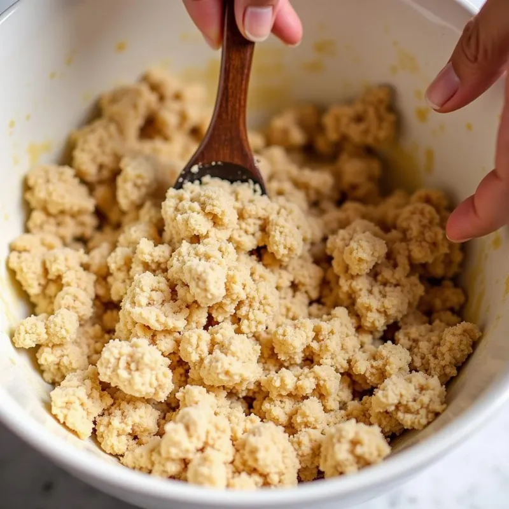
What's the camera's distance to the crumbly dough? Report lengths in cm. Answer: 33.6 cm or so.
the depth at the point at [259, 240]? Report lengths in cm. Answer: 35.7 cm or so.
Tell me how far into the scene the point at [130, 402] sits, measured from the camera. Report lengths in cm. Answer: I'd estimate 32.7 cm.
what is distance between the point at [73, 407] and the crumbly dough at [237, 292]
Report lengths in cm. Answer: Roughly 7.2 cm.
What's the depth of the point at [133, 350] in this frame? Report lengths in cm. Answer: Estimated at 31.9 cm.
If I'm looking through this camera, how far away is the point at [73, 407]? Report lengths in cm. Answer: Roughly 31.7 cm from the viewpoint.
